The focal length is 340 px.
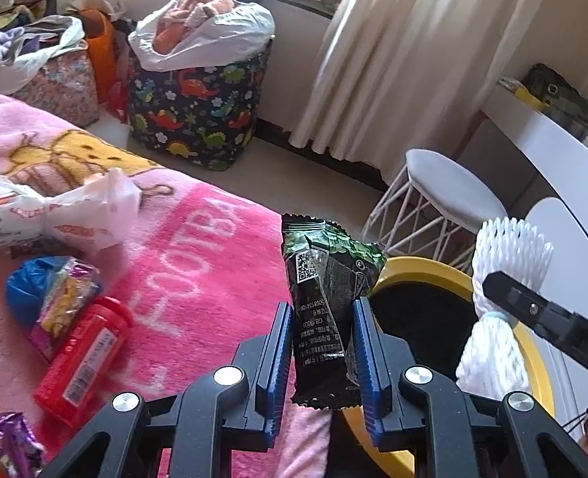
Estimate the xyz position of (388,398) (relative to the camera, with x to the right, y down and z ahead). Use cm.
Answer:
(2.3, 3.9, 7.4)

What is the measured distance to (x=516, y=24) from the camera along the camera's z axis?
878mm

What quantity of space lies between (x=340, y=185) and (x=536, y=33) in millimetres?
1134

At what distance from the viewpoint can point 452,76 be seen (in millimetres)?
1051

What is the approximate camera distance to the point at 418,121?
1.240m

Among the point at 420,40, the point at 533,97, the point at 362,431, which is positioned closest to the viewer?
the point at 362,431

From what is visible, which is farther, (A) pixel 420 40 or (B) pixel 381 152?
(B) pixel 381 152

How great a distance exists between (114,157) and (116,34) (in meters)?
1.427

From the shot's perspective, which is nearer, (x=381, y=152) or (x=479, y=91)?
(x=479, y=91)

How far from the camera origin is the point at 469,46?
0.965 m

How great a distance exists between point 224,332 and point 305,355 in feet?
0.509

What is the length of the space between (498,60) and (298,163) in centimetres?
98.1

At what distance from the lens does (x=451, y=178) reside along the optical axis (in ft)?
2.830

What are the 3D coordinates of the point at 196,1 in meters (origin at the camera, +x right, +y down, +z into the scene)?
(-0.342, -0.783, 0.886)

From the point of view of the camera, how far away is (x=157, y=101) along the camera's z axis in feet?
3.401

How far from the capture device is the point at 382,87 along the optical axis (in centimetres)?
118.2

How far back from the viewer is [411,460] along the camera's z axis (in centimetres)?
18.5

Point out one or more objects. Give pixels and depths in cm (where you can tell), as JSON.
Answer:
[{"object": "pink blanket", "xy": [188, 268], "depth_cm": 28.8}, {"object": "blue wrapper", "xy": [29, 284]}, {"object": "purple wrapper", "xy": [8, 442]}, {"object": "red tube", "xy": [82, 364], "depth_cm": 16.8}, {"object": "white plastic bag", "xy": [45, 213], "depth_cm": 21.1}, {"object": "yellow-rimmed bin", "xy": [428, 270], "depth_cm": 36.2}]
